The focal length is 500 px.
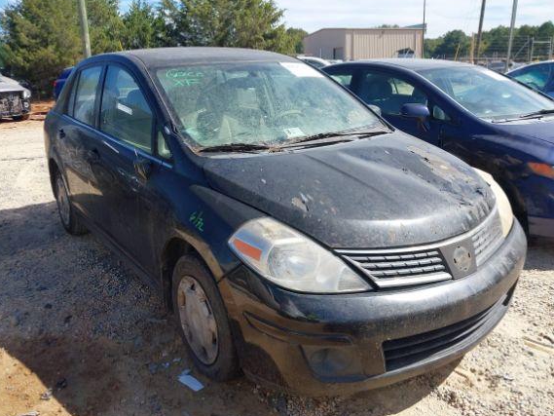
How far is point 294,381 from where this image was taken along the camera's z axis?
210 cm

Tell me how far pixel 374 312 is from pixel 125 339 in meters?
1.73

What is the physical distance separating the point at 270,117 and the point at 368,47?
42407 millimetres

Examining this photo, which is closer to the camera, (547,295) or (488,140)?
(547,295)

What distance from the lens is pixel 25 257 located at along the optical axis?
14.1 ft

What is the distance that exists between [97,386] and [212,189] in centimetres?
123

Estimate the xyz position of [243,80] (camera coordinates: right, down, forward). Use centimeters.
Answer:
(-22, -85, 328)

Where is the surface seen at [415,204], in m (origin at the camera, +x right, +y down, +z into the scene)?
(0.65, -0.02, 2.34)

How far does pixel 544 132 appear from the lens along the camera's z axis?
4.33 meters

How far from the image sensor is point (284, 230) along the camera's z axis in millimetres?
2175

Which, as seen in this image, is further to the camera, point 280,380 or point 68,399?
point 68,399

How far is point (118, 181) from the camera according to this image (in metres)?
3.20

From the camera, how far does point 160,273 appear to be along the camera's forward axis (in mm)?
2841

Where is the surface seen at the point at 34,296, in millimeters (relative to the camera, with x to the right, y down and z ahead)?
(-1775, 648, 3624)

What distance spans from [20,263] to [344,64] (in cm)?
417

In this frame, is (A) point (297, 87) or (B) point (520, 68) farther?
(B) point (520, 68)

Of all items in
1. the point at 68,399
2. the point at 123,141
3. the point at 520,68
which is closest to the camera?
the point at 68,399

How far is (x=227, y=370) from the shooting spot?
7.87ft

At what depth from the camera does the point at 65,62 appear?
2162 centimetres

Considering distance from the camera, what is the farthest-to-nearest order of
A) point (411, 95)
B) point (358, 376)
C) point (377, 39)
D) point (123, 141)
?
point (377, 39) > point (411, 95) > point (123, 141) > point (358, 376)

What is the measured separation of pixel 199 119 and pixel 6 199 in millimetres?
4247

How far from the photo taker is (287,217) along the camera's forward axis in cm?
222

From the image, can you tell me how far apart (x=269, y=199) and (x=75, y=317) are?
184cm
